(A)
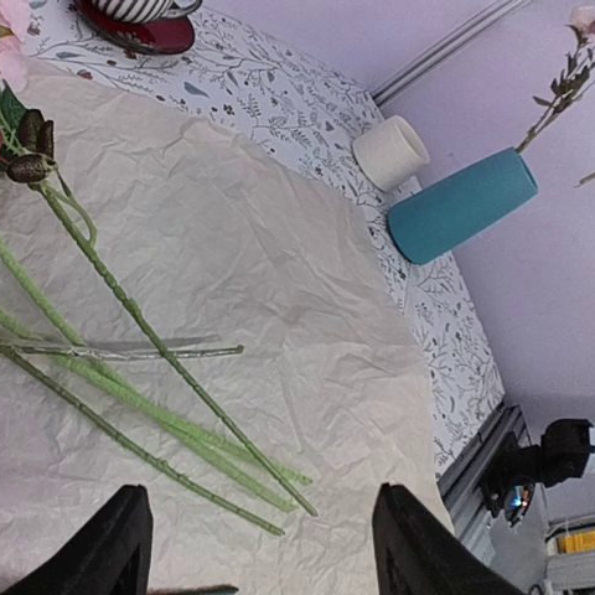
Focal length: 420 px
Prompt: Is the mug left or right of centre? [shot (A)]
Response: Left.

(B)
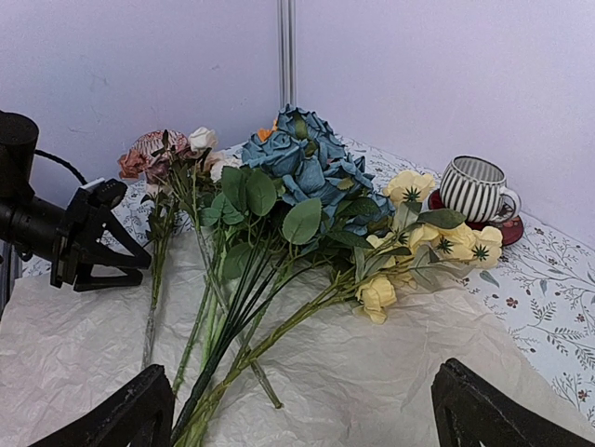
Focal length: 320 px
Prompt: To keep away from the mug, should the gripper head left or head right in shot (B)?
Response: Left.

